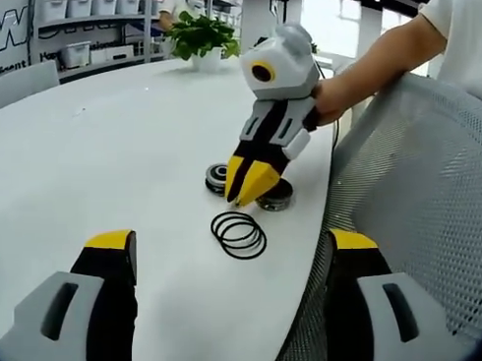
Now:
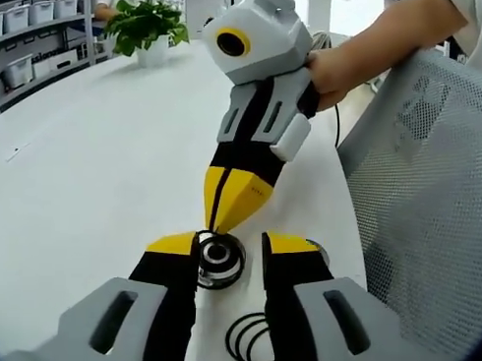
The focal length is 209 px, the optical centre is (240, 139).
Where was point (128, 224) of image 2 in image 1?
[172, 163]
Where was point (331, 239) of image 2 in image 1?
[304, 196]
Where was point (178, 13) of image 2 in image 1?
[232, 29]
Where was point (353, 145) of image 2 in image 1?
[344, 148]
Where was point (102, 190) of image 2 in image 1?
[157, 144]
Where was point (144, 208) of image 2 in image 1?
[185, 156]
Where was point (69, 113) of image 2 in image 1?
[130, 95]
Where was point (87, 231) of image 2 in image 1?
[140, 163]
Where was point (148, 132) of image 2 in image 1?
[196, 117]
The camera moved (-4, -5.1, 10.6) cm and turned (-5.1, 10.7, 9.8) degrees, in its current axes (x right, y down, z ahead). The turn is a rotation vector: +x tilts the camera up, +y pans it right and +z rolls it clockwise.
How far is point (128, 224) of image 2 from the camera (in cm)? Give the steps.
In image 1: (172, 163)
Lens distortion: too large to triangulate
Estimated depth: about 16.9 cm
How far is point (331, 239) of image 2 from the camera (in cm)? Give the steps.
In image 1: (304, 196)
Lens distortion: too large to triangulate
Estimated depth: about 16.0 cm
